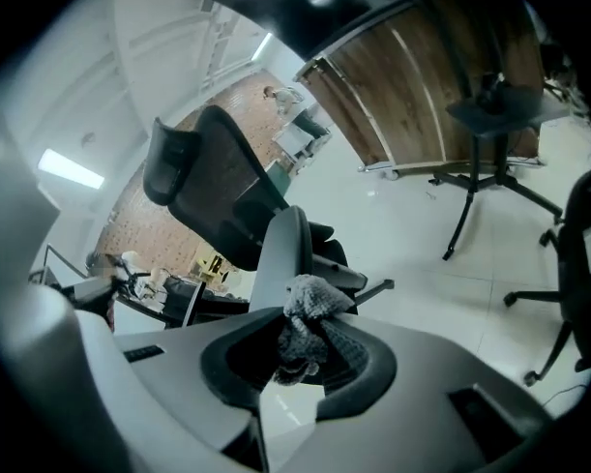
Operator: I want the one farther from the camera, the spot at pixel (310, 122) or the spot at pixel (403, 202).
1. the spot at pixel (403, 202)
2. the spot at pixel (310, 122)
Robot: 2
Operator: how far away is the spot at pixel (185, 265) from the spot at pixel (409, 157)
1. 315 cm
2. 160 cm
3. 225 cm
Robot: 1
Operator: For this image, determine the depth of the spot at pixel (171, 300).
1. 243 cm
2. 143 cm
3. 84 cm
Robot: 3
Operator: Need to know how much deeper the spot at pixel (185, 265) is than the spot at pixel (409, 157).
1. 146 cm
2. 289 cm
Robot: 1
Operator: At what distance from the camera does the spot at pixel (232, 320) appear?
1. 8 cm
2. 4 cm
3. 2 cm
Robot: 1
